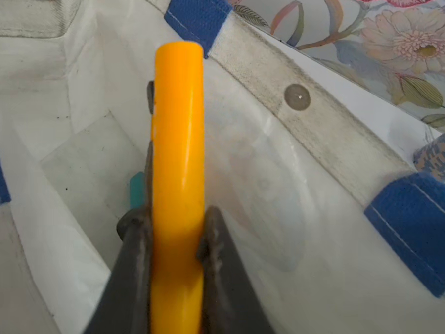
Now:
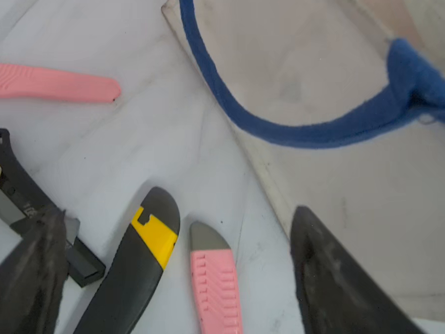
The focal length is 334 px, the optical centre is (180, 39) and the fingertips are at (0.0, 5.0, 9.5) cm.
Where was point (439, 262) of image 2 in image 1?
out of view
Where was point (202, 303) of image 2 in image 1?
out of view
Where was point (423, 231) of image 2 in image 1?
out of view
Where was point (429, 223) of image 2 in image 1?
out of view
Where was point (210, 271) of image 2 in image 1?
out of view
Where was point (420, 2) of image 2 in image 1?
[244, 195]
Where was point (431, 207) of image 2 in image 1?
out of view
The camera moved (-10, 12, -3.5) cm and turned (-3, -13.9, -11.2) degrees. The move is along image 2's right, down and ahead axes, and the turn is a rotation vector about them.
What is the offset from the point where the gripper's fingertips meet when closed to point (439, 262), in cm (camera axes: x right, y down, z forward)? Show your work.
In image 1: out of view, so can't triangulate
Estimated depth ≈ 17.2 cm
Right of the camera ≈ 13.4 cm
Down from the camera ≈ 10.8 cm
Offset = (right, down, depth) − fingertips = (13.4, 10.8, 17.2) − (0.0, 5.0, 9.5) = (13.4, 5.8, 7.7) cm
Between the fingers? no
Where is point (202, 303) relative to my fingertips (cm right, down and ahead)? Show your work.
In image 1: out of view, so can't triangulate
Estimated depth ≈ 24.5 cm
Right of the camera ≈ 1.7 cm
Down from the camera ≈ 18.2 cm
Offset = (right, down, depth) − fingertips = (1.7, 18.2, 24.5) − (0.0, 5.0, 9.5) = (1.7, 13.2, 15.0) cm
Between the fingers? no
